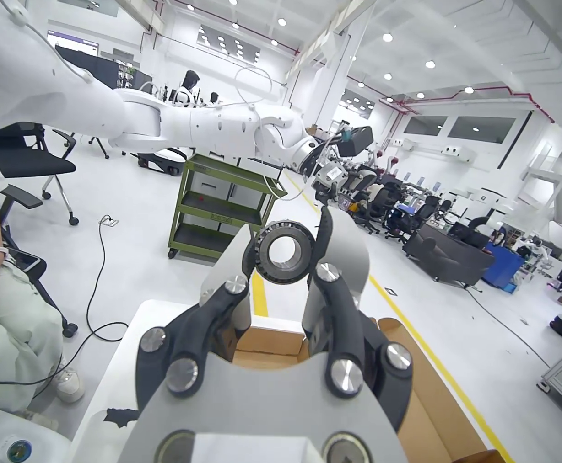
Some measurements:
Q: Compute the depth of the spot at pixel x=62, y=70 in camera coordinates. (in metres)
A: 0.226 m
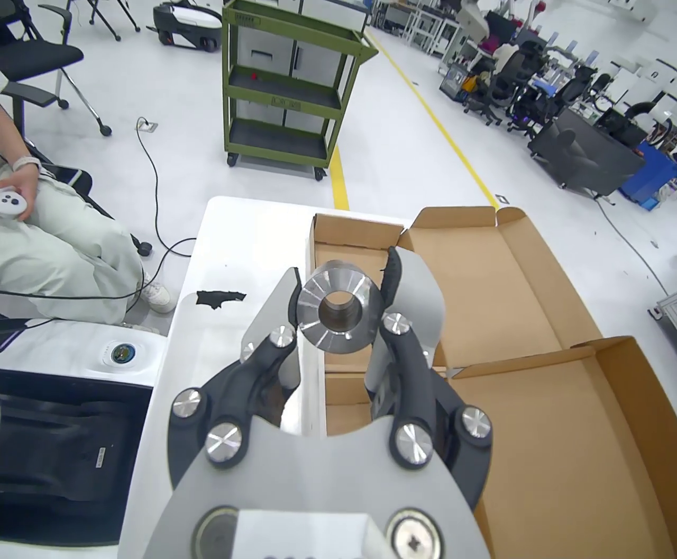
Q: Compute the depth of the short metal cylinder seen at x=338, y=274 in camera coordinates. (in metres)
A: 0.112 m
